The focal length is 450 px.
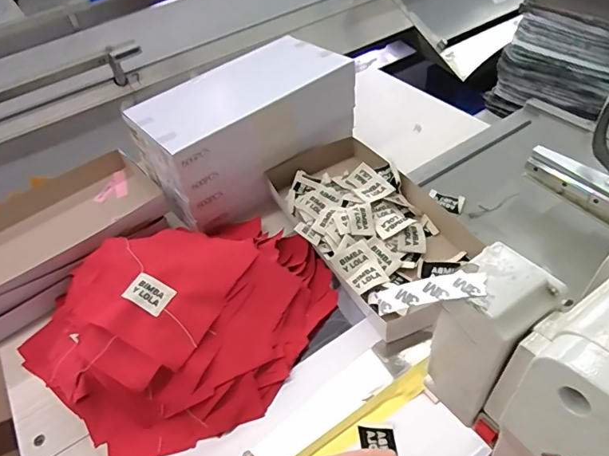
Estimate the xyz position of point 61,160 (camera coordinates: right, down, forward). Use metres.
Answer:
(-0.570, -0.157, 1.023)

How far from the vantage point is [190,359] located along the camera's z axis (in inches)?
17.36

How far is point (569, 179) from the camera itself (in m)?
0.59

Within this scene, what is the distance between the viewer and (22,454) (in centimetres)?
45.9

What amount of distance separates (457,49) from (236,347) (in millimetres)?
1187

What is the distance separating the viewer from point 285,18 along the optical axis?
1.28 metres

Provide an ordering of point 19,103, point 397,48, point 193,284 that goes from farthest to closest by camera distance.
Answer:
point 397,48 → point 19,103 → point 193,284

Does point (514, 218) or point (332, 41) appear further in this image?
point (332, 41)

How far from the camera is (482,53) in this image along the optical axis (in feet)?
4.32

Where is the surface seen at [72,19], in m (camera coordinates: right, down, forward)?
(-0.744, -0.666, 1.415)

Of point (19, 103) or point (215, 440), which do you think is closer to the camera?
point (215, 440)

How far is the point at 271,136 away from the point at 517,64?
57.9cm

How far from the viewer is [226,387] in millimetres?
446

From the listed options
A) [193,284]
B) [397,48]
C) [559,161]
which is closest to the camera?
[193,284]

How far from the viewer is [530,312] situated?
239 millimetres

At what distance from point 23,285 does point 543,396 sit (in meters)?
0.56

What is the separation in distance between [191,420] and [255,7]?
1.71 meters

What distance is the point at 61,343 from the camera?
522mm

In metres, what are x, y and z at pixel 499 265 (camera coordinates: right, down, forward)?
(0.106, 0.021, 0.255)

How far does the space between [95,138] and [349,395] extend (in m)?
0.89

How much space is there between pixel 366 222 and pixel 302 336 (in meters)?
0.17

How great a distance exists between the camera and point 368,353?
0.50m

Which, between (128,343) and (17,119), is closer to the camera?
(128,343)
